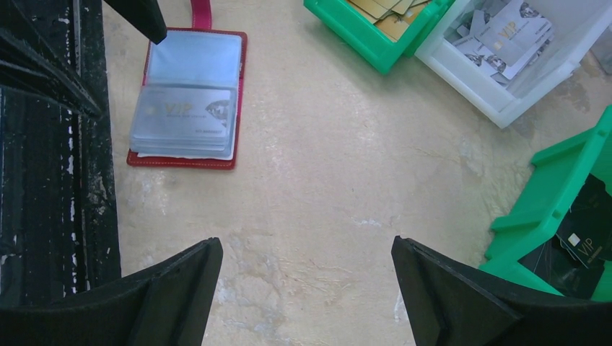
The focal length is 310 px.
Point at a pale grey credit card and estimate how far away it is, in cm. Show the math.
Pixel: (181, 114)
Opposite edges: (135, 112), (235, 116)
Apparent size = √((235 - 135)² + (116 - 112)²) = 100 px
Real size ≈ 9.7 cm
Depth = focal length · real size / apparent size = 310 · 9.7 / 100 = 30.1 cm
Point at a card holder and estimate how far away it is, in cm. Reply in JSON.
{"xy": [172, 70], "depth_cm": 32.4}
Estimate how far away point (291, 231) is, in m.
0.299
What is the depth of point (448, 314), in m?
0.091
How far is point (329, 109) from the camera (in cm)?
33.5
